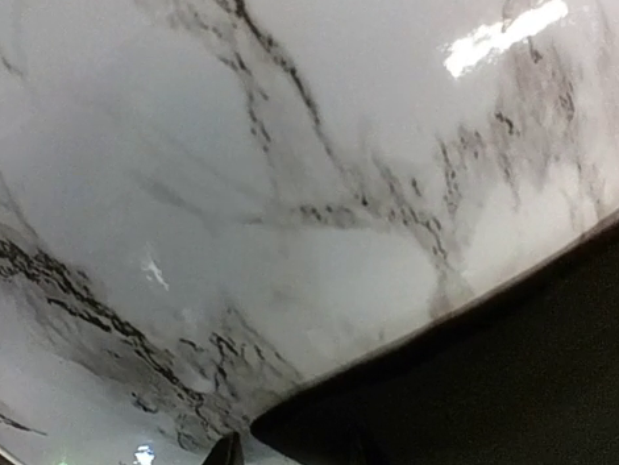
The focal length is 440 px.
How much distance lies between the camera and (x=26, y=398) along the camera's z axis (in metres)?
0.086

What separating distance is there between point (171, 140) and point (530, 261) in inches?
2.48

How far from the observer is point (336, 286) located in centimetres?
7.3

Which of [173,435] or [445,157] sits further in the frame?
[173,435]

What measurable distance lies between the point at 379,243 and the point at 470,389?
4.1cm

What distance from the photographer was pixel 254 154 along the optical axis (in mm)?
62

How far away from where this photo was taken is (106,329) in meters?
0.076

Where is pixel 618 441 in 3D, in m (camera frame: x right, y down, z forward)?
(0.089, 0.060, 0.097)

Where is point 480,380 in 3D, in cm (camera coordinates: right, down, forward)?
(3.5, 3.0, 8.3)

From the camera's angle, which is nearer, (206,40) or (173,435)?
(206,40)

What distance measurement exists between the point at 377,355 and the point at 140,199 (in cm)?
5.1

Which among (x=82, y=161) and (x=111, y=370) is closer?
(x=82, y=161)

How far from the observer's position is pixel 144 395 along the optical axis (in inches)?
3.34

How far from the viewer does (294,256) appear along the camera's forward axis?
0.070 m

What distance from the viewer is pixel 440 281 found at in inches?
2.90

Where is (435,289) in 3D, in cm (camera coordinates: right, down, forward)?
(2.2, 1.0, 7.4)

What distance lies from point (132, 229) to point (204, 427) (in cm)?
5.0

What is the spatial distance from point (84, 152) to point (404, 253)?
0.052 metres

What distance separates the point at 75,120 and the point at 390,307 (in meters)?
0.059

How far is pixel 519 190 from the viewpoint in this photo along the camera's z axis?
0.217ft

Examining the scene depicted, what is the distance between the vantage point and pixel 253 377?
8.3cm
